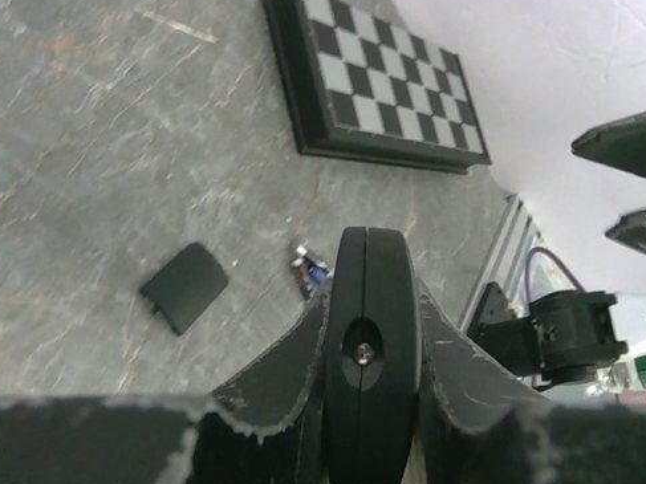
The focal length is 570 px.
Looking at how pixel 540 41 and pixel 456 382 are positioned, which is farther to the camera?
pixel 540 41

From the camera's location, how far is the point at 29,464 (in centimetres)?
3.5

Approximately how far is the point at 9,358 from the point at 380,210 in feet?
1.170

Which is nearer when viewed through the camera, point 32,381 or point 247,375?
point 247,375

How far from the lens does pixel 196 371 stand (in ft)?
1.239

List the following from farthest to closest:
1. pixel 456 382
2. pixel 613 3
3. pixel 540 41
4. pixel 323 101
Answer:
pixel 540 41, pixel 613 3, pixel 323 101, pixel 456 382

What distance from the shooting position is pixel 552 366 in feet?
1.763

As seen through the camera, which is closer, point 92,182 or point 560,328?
point 92,182

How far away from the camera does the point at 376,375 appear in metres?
0.076

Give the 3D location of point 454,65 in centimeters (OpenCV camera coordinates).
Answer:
(17.2, -23.0, 72.4)

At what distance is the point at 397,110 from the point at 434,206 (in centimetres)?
13.2

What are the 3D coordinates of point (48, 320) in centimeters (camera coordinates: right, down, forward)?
(-14.5, 4.1, 32.3)

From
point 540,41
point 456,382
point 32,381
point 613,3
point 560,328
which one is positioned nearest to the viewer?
point 456,382

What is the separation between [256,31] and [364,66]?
0.363 feet

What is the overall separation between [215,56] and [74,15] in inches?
4.40

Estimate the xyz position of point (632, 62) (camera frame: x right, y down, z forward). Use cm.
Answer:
(38.8, -22.5, 67.2)

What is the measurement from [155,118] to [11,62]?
0.092 m

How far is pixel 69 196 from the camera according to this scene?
1.148 ft

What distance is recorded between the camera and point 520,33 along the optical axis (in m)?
0.715

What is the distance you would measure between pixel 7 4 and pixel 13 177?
0.110 m

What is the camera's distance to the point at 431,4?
0.745m

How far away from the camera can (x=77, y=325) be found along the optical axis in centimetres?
33.3

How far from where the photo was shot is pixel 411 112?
602 mm
